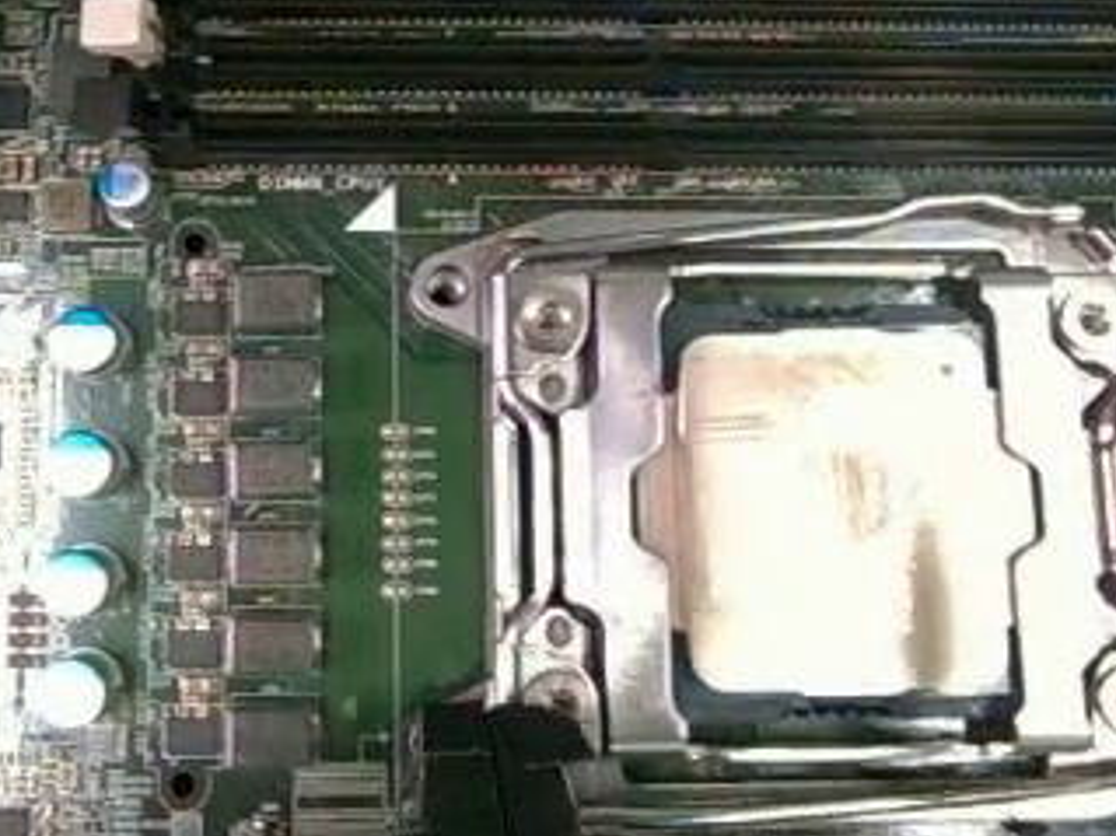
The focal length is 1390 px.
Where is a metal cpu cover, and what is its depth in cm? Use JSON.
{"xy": [827, 498], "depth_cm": 16.7}
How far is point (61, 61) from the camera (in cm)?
18.2
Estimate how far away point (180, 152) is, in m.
0.176
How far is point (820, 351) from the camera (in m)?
0.171
